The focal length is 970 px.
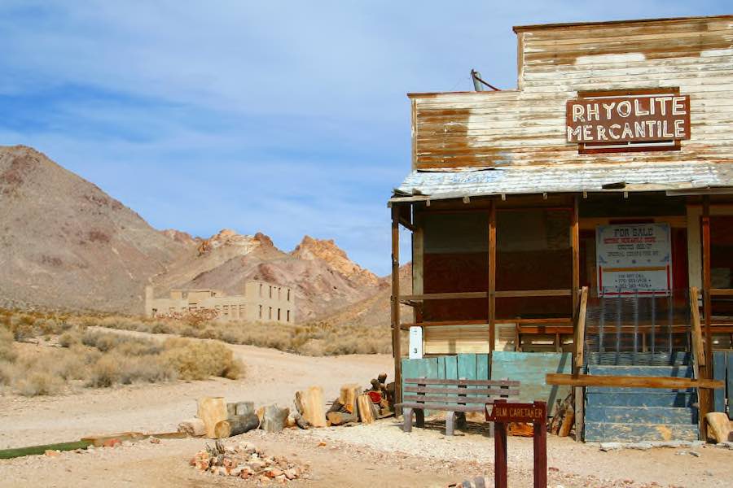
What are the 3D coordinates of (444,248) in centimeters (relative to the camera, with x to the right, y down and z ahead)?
(156, 9, 1942)

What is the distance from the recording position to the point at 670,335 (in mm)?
16156

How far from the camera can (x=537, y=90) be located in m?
19.1

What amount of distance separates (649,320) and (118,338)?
19.7 metres

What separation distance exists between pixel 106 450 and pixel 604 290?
10232 millimetres

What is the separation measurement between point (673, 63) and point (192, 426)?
37.5 ft

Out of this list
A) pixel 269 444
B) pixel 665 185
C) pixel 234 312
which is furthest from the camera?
pixel 234 312

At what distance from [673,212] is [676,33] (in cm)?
351

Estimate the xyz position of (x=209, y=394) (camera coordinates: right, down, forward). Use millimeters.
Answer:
(-3822, 3683, 23609)

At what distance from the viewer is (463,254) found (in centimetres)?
1938

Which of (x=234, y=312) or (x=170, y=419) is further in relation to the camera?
(x=234, y=312)

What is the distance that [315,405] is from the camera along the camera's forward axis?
16094 mm

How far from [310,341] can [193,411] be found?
2510 centimetres

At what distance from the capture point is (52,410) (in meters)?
19.1

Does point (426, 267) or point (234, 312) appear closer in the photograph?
point (426, 267)

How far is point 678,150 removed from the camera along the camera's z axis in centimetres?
1847

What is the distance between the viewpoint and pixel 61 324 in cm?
3544

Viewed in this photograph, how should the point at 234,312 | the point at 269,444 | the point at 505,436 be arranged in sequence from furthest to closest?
1. the point at 234,312
2. the point at 269,444
3. the point at 505,436

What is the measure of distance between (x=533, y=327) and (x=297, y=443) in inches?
229

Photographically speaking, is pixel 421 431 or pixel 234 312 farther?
pixel 234 312

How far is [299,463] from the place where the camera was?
1229cm

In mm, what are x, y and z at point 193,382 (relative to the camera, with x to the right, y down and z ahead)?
(-4563, 3661, 25531)

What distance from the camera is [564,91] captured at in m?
19.0
